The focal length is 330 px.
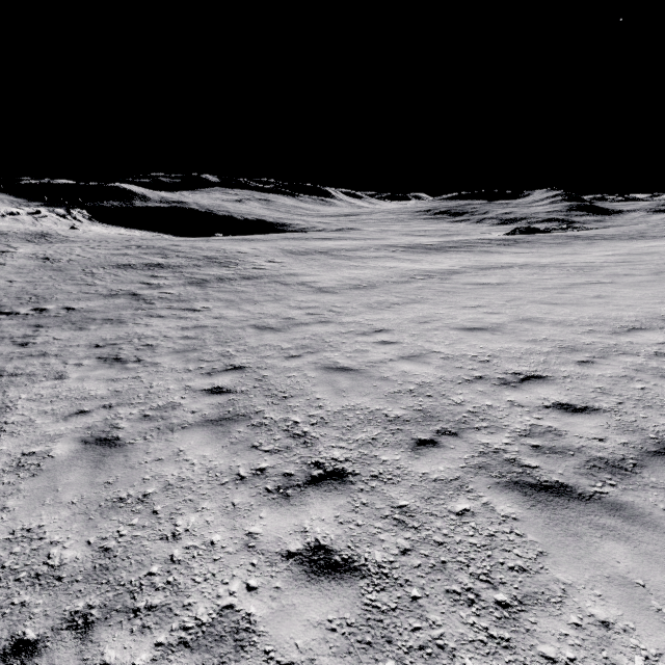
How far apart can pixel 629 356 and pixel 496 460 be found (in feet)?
14.9

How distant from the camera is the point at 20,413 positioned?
19.7ft

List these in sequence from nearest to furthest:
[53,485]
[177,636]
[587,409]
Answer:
[177,636] < [53,485] < [587,409]

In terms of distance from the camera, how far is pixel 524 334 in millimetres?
8070

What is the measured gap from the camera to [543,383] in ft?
18.3

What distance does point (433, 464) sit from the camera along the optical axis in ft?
12.9

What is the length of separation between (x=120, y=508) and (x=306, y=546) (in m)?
2.22

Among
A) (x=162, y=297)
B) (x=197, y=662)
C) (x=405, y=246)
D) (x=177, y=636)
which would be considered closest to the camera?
(x=197, y=662)

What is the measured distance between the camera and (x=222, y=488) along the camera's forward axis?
12.7ft

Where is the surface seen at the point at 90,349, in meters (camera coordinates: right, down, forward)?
(-6.59, 0.47, 9.07)

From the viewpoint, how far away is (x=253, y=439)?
4.78 m

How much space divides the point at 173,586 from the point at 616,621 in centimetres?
335

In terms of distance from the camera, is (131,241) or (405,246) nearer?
(405,246)

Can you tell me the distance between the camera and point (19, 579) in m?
3.02

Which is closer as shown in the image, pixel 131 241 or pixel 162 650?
pixel 162 650

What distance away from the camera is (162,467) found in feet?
14.2

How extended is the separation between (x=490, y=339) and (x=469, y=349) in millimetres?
938

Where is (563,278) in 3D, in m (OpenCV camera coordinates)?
(10.56, -2.44, 15.19)

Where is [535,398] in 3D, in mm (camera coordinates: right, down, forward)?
(3150, 1023, 5156)

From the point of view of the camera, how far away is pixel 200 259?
25.5 m

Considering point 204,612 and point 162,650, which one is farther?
point 204,612

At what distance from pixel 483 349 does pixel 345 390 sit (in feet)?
11.2

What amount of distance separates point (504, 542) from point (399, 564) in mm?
954
